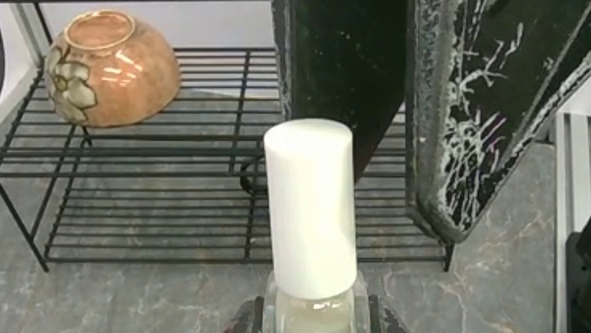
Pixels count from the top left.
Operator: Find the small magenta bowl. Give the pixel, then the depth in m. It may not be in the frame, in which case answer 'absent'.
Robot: absent
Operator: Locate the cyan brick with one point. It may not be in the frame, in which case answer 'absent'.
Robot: absent
